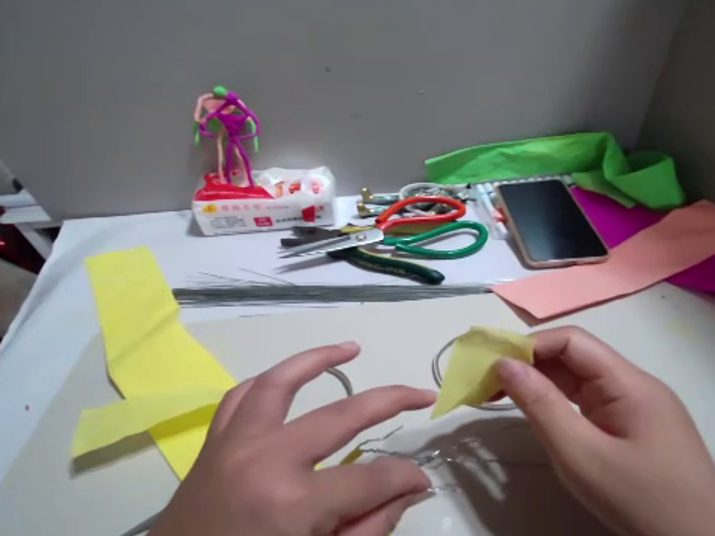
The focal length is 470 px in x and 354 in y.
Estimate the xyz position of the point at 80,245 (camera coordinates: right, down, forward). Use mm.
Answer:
(-341, -38, 590)

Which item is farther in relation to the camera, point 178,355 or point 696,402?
point 178,355

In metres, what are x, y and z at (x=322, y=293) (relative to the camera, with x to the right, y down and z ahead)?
(-0.033, 0.032, 0.453)

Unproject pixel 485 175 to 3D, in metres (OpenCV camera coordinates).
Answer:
(0.163, -0.159, 0.595)

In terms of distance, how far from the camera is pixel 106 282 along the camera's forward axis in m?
0.508

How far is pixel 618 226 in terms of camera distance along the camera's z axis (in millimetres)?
473

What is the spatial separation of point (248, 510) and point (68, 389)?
0.294 m

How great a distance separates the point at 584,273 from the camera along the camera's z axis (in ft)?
1.401

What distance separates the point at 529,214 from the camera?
788 millimetres

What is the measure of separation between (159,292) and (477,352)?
14.34 inches

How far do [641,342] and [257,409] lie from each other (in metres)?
0.294

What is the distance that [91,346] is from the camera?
416mm

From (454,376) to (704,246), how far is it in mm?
347

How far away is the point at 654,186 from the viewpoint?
479mm

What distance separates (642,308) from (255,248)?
15.47 inches

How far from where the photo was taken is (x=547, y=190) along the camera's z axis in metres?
0.733

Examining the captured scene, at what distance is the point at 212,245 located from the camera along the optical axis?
1.832ft

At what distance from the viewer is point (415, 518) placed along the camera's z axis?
0.258m

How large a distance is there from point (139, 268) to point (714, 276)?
560 millimetres
